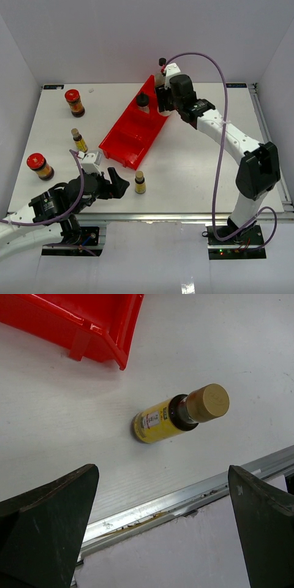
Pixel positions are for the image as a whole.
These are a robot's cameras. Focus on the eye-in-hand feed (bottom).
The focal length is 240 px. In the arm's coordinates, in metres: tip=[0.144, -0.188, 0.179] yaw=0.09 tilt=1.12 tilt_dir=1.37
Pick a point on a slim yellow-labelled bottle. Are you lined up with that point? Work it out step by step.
Slim yellow-labelled bottle: at (175, 413)
Where the gripper would land if it went straight down: (96, 474)
Gap right in the image ≈ 0.043 m
Gap up in the image ≈ 0.055 m
Image right, in the arm's axes = (cos(yaw), sin(yaw)) = (cos(0.09), sin(0.09)) = (0.996, 0.090)
Image up, in the arm's axes = (-sin(yaw), cos(yaw)) = (-0.090, 0.996)
Move = gap right × image right + gap up × image up = 0.043 × (0.996, 0.090) + 0.055 × (-0.090, 0.996) = (0.038, 0.059) m
Target = tip + move = (0.144, -0.188) + (0.038, 0.059) = (0.182, -0.129) m
Distance to move = √(0.038² + 0.059²) = 0.070 m
Lined up (within 0.02 m)? 0.070 ≥ 0.02, so no
